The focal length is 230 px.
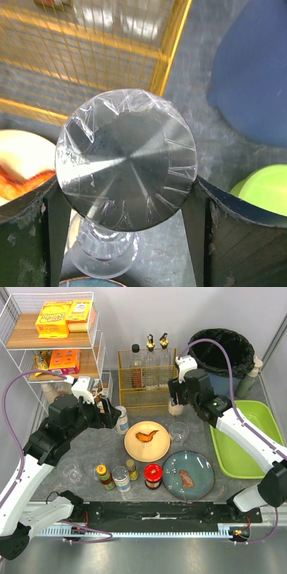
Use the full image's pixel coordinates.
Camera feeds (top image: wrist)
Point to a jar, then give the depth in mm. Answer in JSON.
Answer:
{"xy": [126, 158], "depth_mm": 107}

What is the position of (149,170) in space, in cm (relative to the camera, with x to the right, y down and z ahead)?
(0.3, 1.2, 10.8)

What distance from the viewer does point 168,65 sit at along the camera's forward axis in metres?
0.210

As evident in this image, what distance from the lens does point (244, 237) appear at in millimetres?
66

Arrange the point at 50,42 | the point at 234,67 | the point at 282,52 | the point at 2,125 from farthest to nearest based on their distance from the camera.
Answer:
the point at 50,42
the point at 2,125
the point at 234,67
the point at 282,52

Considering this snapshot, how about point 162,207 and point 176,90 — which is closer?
point 162,207

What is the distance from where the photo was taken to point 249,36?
23.4 centimetres

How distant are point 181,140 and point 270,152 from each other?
32.7 cm

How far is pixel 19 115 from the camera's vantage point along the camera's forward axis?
0.339m

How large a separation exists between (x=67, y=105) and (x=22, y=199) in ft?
0.914

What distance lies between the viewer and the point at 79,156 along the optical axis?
0.349ft

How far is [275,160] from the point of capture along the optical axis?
382mm

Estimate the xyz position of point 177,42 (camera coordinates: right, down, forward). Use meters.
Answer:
(0.030, -0.087, 0.203)

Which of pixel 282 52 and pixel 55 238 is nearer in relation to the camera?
pixel 55 238

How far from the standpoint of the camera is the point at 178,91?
375 millimetres

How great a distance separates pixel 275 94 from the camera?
230 mm

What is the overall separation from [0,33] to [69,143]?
1.152 feet

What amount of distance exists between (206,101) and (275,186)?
16.3 centimetres
